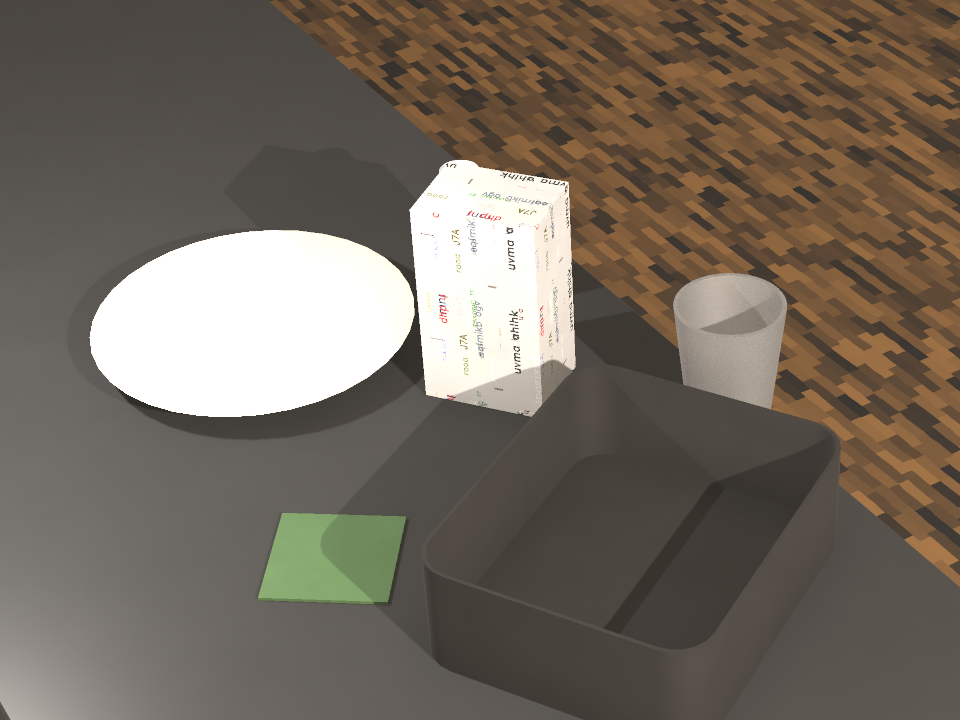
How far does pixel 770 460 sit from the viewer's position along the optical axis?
4.734 feet

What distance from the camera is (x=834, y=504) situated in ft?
4.590

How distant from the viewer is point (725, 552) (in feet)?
4.671

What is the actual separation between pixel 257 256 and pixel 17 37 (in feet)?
1.676

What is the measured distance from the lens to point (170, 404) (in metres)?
1.563

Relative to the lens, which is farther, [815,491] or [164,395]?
[164,395]

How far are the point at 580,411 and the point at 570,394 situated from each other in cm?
2.2

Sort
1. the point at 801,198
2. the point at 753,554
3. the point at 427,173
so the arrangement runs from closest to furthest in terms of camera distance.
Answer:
the point at 753,554 → the point at 427,173 → the point at 801,198

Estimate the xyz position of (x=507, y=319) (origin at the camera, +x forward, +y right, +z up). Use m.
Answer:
(1.515, 0.019, 0.028)

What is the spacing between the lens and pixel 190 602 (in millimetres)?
1418

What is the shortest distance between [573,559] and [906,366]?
1398 mm

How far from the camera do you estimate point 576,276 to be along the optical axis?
67.06 inches

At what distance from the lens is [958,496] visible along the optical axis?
2.524 metres

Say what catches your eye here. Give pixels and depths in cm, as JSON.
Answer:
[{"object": "cup", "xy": [731, 355], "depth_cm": 144.3}, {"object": "box", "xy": [494, 287], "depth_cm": 150.3}]

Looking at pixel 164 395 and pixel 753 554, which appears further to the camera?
pixel 164 395

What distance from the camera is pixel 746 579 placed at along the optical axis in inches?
55.17

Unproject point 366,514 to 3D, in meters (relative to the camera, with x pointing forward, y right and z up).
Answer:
(1.481, -0.078, -0.106)

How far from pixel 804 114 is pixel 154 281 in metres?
1.758
